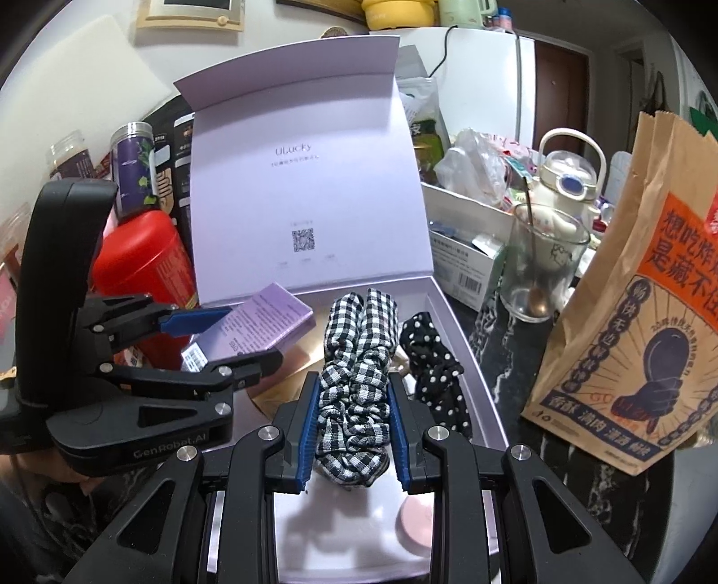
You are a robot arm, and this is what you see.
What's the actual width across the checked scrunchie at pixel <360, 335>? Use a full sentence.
The width across the checked scrunchie at pixel <360, 335> works out to 2.6 cm.
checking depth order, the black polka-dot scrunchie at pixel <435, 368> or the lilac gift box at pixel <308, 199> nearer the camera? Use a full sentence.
Comparing the black polka-dot scrunchie at pixel <435, 368> with the lilac gift box at pixel <308, 199>, the nearer to the camera is the black polka-dot scrunchie.
